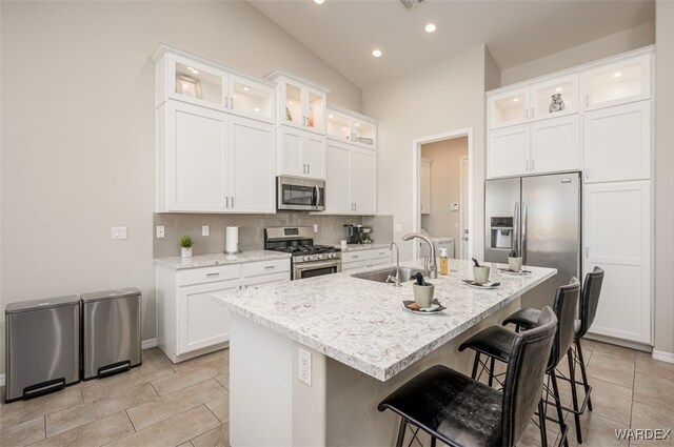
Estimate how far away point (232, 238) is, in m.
3.590
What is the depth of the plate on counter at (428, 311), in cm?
135.6
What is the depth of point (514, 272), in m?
2.354
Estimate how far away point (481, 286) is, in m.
1.893
